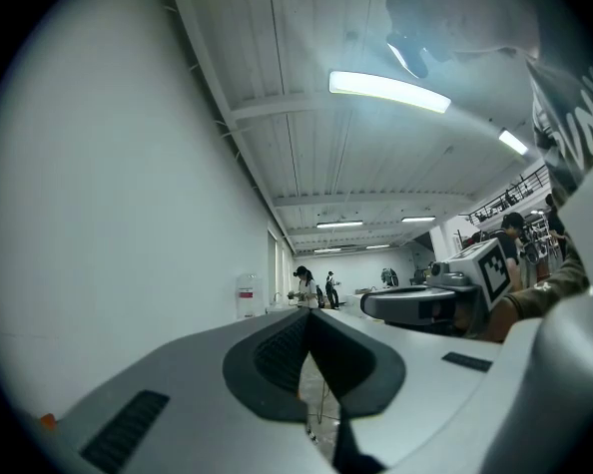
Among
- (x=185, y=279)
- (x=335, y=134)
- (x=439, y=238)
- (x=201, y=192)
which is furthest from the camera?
(x=439, y=238)

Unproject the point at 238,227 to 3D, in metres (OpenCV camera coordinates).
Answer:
(-0.714, -0.122, 1.784)

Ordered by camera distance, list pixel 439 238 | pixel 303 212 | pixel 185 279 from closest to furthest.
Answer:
pixel 185 279, pixel 303 212, pixel 439 238

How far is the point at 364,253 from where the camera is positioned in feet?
16.310

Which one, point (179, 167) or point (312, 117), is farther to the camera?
point (312, 117)

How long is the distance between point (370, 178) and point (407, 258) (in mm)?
4224

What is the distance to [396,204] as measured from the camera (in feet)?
10.628

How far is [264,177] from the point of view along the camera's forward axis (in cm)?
230.6

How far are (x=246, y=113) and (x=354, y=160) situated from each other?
159.5 cm

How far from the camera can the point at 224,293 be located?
1330 millimetres

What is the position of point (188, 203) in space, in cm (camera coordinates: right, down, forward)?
(-78.2, -24.3, 95.3)

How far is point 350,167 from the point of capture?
7.048 feet

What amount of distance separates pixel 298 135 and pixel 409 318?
198.6cm

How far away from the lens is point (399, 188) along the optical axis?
103.96 inches

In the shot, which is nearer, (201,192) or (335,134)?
(201,192)

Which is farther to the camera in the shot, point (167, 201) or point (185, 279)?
point (185, 279)

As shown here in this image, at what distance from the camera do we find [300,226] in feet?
14.241

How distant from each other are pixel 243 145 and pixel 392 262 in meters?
5.651

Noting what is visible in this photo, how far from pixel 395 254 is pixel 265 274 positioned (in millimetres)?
4771

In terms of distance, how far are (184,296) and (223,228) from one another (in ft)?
2.524

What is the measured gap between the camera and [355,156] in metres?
1.924

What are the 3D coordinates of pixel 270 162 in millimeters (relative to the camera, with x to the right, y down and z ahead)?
(-385, -1068, 2009)

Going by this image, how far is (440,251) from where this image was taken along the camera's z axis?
404.4 centimetres
